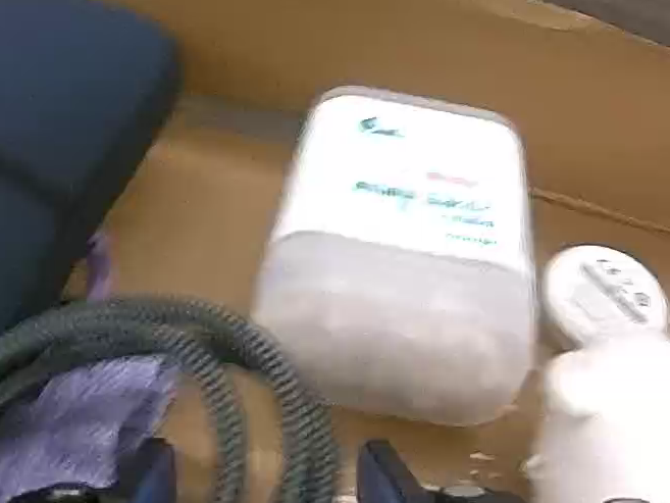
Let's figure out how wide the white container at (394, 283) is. 6.1 centimeters
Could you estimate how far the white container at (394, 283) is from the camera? 16.8 centimeters
